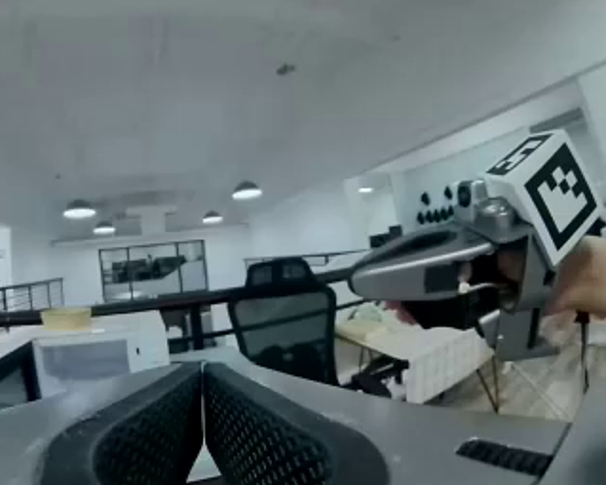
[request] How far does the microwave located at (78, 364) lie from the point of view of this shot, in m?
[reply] 0.824 m
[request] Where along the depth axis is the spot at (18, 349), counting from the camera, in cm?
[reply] 49.1 cm
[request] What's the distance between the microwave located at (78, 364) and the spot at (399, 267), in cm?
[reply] 116.5 cm
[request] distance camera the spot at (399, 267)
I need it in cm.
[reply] 22.3 cm
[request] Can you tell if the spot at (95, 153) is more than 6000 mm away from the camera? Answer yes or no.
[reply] no
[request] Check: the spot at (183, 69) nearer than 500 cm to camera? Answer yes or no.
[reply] yes
